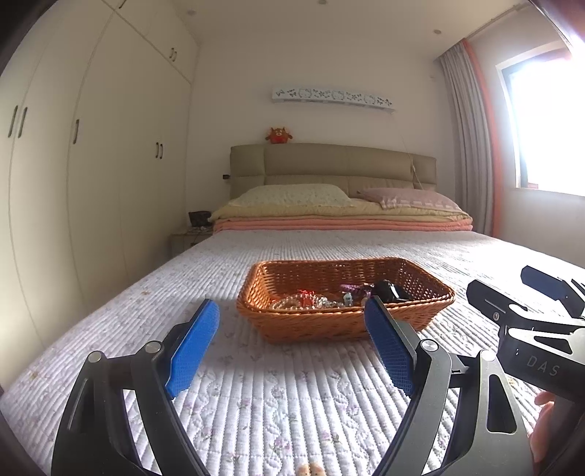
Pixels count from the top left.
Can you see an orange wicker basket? Yes.
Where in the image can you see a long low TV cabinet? Long low TV cabinet not visible.
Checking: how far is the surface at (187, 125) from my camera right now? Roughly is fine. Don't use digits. Six feet.
